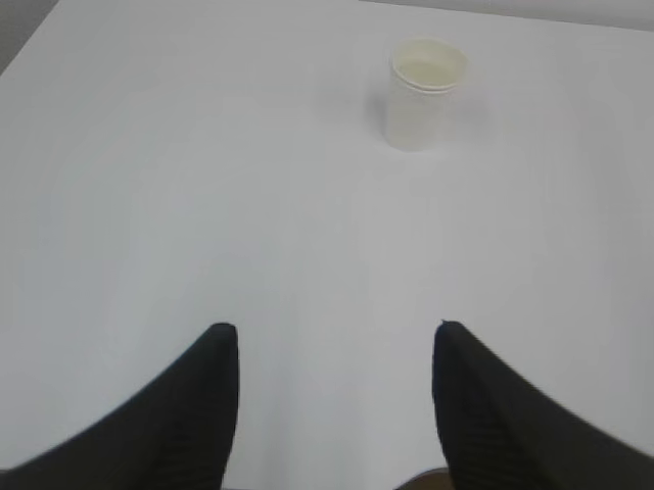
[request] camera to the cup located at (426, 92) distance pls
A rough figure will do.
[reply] about 43 centimetres
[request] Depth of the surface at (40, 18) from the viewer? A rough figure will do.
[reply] about 68 centimetres
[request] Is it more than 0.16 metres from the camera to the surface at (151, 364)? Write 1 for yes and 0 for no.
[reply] 1
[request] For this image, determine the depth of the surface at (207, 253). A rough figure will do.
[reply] about 41 centimetres
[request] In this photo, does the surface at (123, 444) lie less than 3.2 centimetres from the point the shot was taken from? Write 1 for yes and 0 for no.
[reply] 0
